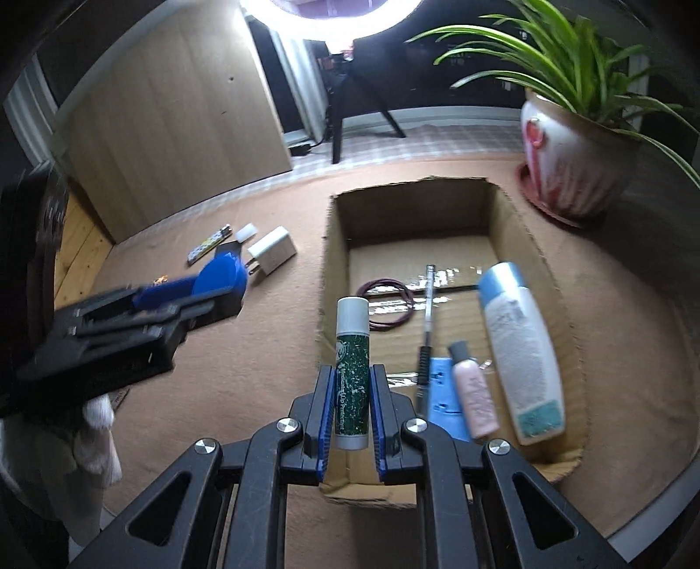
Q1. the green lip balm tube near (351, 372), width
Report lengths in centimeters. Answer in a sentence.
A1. The estimated width of the green lip balm tube near (351, 372) is 1.5 centimeters.

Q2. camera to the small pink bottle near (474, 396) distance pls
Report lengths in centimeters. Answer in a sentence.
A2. The small pink bottle near (474, 396) appears at a camera distance of 16.3 centimeters.

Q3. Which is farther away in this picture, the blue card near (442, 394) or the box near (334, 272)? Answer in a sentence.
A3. Comparing the box near (334, 272) and the blue card near (442, 394), the more distant object is the box.

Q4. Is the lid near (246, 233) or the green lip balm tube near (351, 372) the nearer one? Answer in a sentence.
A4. Comparing how far the lid near (246, 233) and the green lip balm tube near (351, 372) are from the camera, the nearer is the green lip balm tube.

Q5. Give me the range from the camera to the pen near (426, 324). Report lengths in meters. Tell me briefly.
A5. The pen near (426, 324) sits 0.224 meters from the camera.

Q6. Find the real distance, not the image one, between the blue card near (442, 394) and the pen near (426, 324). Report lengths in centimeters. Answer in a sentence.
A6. Measured in 3D, the distance from the blue card near (442, 394) to the pen near (426, 324) is 6.3 centimeters.

